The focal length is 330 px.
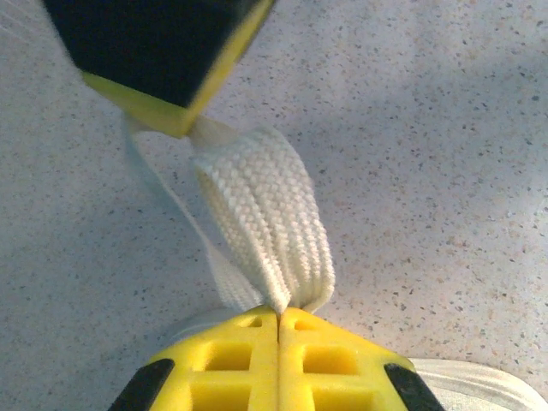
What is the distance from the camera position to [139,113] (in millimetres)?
106

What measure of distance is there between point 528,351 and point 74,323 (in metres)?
0.36

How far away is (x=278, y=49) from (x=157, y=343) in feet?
0.87

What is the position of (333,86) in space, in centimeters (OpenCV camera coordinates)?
(4.6, -9.1, 25.6)

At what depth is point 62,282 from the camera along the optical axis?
0.32 meters

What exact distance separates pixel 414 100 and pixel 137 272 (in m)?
0.27

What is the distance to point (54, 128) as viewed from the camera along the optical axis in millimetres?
343

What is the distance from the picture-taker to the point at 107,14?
0.08 metres

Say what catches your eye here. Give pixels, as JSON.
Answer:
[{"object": "white lace", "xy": [266, 223]}]

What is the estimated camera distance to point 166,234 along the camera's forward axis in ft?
0.94

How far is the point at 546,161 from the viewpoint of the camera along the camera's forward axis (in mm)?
208

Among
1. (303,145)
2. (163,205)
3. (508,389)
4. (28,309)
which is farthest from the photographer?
(28,309)

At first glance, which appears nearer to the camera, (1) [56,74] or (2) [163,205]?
(2) [163,205]

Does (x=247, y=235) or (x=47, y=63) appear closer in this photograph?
(x=247, y=235)

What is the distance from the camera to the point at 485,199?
8.52 inches

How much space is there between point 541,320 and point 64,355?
0.38 m

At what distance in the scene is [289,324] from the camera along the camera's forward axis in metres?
0.08

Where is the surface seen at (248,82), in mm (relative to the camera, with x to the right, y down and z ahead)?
(-21, -102, 278)
